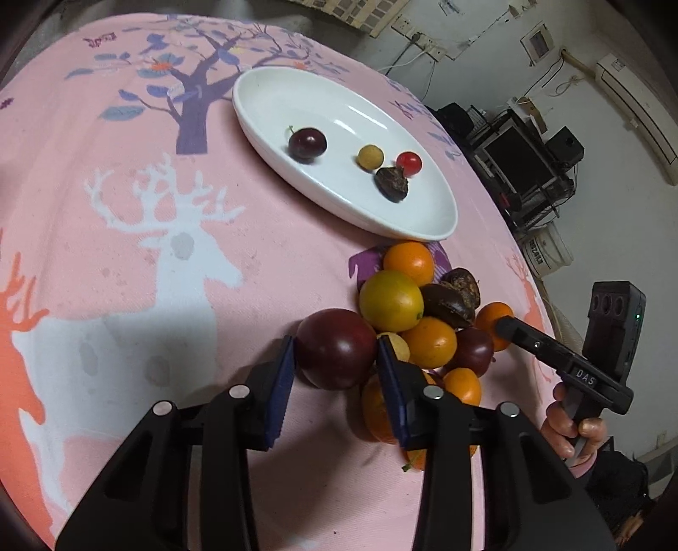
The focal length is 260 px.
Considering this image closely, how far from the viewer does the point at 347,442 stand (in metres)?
0.119

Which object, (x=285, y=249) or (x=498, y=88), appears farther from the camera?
(x=498, y=88)

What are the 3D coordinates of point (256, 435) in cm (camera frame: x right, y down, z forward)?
(-2.2, 4.4, 6.1)

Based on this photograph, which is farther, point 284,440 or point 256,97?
point 256,97

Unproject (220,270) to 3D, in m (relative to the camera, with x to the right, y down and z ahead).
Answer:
(-0.061, -0.004, 0.128)

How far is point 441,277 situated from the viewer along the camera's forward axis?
0.767ft

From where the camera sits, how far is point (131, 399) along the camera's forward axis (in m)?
0.076

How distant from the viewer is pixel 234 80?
214 millimetres

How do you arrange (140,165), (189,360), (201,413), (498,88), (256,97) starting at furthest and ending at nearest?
(498,88)
(256,97)
(140,165)
(189,360)
(201,413)

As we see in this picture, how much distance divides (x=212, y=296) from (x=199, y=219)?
0.048m

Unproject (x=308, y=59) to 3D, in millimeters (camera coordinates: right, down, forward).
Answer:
(-49, -400, 348)

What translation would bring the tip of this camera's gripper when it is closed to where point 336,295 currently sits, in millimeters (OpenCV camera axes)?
(1, -25, 31)

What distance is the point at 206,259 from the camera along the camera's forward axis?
12.6 centimetres

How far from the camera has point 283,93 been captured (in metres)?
0.227

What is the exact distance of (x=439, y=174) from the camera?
0.292 metres

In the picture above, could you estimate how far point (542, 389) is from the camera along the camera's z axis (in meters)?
0.269

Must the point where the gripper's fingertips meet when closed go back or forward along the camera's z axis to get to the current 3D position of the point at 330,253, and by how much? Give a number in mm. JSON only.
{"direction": "forward", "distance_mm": 41}

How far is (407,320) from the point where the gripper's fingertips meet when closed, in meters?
0.045

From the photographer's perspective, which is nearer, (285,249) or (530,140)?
(285,249)

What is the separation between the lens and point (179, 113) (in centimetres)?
15.5

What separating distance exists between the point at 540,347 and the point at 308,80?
36.5cm

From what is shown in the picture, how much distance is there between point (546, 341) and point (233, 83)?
389 millimetres

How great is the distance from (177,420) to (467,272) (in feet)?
0.793

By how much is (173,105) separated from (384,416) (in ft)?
0.905

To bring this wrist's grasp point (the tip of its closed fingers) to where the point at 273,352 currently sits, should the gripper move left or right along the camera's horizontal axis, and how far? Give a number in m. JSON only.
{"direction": "left", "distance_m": 0.031}

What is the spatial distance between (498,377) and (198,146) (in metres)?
0.339

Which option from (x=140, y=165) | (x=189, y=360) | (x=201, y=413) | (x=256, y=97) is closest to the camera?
(x=201, y=413)
